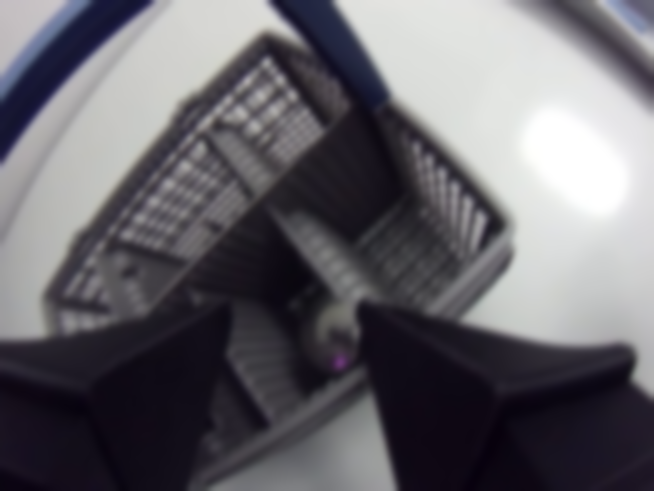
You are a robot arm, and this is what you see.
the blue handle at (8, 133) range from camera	50 millimeters
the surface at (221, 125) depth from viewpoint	178 millimeters
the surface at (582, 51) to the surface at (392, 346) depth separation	121 millimeters
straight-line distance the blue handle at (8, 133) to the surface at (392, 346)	99 millimeters
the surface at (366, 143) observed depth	148 millimeters
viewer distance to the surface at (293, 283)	204 millimeters
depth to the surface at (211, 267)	148 millimeters
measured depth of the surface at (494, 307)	203 millimeters
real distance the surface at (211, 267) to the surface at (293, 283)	65 millimeters
